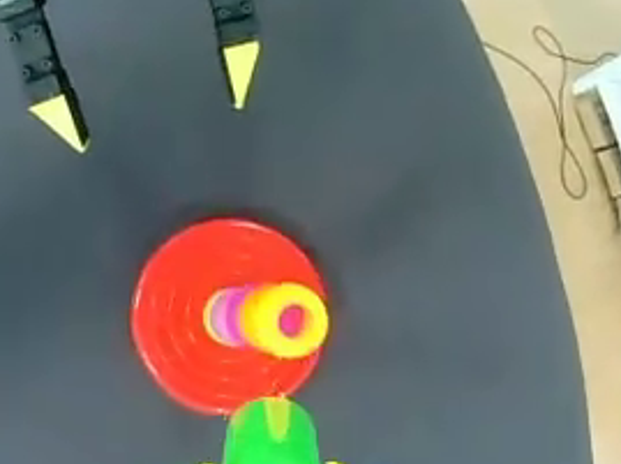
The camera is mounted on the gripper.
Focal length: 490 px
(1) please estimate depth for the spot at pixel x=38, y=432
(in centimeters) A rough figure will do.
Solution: It's 36 cm away.
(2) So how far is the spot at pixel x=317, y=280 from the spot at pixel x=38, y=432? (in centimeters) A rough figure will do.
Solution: Around 29 cm.
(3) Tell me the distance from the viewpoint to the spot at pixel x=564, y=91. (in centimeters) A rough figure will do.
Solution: The spot at pixel x=564, y=91 sits about 151 cm away.
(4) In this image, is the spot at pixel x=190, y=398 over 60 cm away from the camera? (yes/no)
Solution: No.
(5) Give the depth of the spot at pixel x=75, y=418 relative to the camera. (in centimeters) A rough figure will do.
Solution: Roughly 38 cm from the viewpoint.
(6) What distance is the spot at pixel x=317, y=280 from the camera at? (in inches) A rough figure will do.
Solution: About 17 in from the camera.
